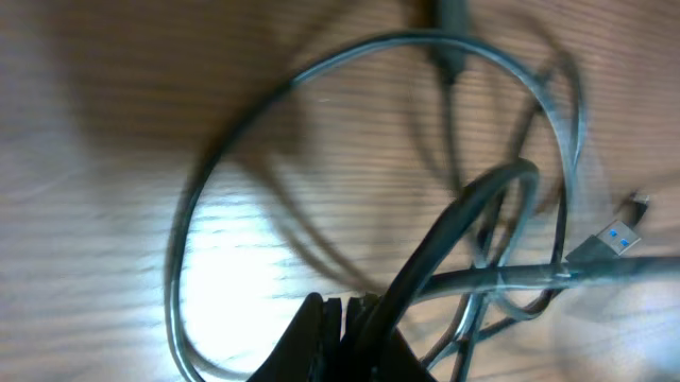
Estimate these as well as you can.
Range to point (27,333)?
11.1 cm.
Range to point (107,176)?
10.5 cm.
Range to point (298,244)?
13.9 cm.
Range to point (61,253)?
10.7 cm.
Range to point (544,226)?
19.7 cm.
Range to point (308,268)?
14.5 cm.
